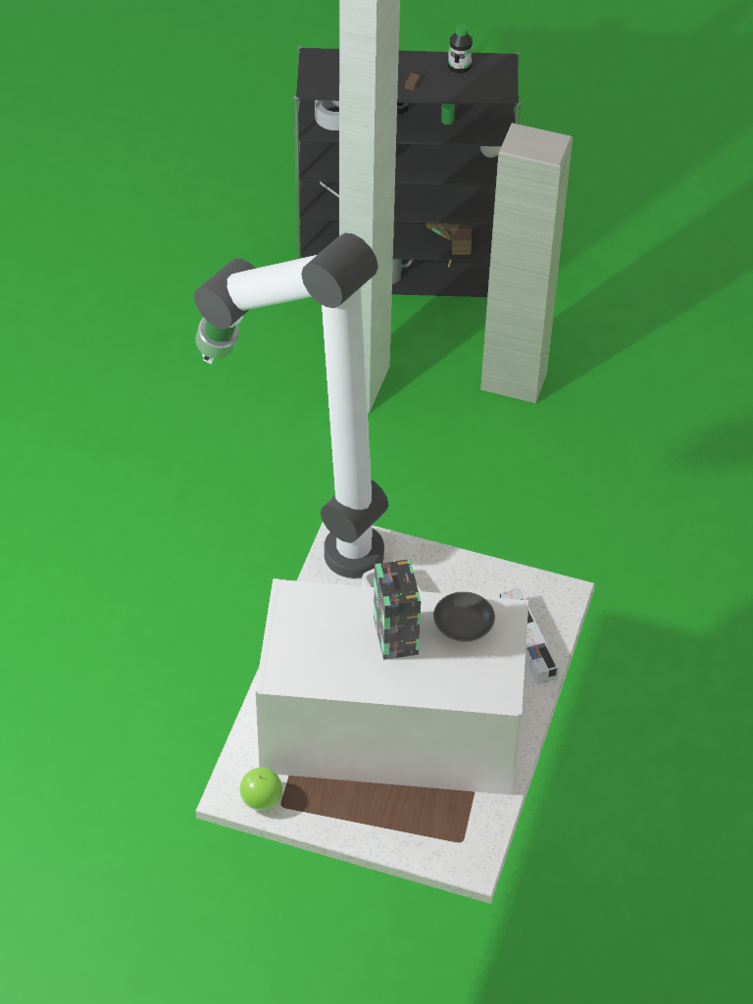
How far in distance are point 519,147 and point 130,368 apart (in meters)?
1.28

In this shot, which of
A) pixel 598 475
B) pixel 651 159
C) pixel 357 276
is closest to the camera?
pixel 357 276

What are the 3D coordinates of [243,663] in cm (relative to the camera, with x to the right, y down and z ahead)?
(-31.6, 38.4, 521.9)

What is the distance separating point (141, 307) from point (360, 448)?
6.270 feet

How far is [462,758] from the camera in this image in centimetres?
405.8

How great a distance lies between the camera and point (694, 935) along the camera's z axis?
4773 mm

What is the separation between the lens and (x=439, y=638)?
4.04 meters

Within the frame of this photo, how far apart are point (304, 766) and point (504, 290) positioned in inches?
69.42

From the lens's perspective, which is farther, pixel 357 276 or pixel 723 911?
pixel 723 911

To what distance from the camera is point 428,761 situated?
4.08 metres

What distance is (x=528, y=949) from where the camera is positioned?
4.75 m

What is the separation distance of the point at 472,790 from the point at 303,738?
343mm

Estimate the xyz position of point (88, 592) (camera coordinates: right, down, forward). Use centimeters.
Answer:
(-70.1, 22.1, 534.6)

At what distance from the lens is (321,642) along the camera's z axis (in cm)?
403.1

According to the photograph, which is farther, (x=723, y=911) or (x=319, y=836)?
(x=723, y=911)

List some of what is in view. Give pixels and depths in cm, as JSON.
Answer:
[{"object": "box", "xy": [396, 609], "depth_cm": 389.6}]

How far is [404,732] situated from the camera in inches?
157.91

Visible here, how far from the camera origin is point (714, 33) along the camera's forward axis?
266.11 inches
